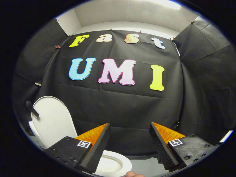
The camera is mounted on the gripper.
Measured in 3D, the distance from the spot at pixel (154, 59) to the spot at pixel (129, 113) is twenty-nine inches.
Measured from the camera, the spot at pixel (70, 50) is forty inches away.
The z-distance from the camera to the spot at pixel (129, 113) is twenty-eight inches.
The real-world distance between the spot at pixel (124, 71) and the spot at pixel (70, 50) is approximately forty-one inches.
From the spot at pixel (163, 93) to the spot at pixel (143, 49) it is twenty-six inches.
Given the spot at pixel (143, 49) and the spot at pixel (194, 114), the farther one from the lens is the spot at pixel (143, 49).
